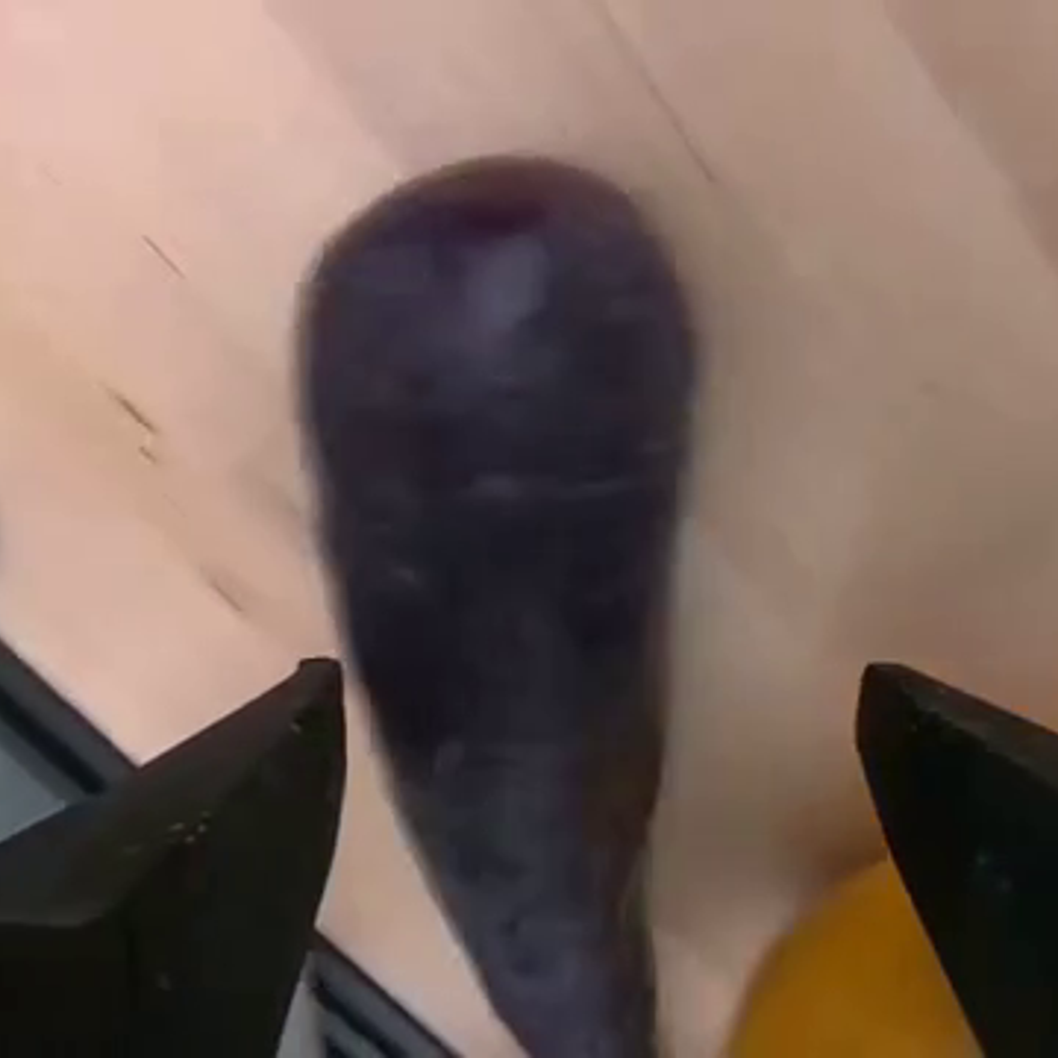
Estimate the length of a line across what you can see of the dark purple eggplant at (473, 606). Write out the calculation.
Real span ≈ 3.5 cm
Opposite edges: (339, 606), (668, 606)
Span in the image = 668 − 339 = 329 px
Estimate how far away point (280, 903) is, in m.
0.082
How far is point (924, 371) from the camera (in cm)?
10.1
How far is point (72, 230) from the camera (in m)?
0.115
